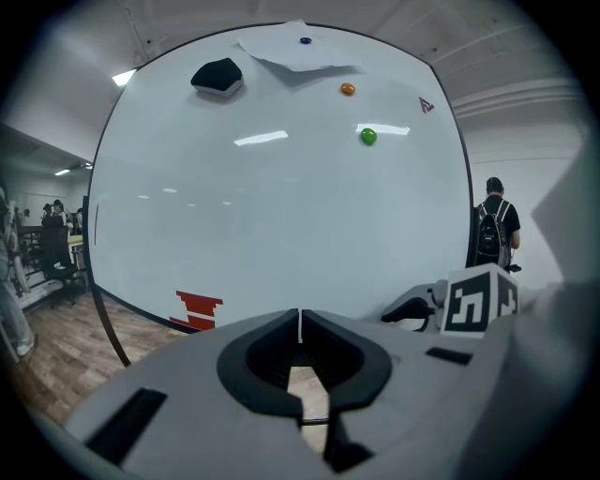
How far does the camera sit from the surface at (x=421, y=314) in mm? approximately 180 millimetres
distance the surface at (x=211, y=212) and the surface at (x=247, y=217)
Use mm. approximately 66 millimetres
What's the z-distance of the surface at (x=330, y=247) from the camera in mm? approximately 224 millimetres
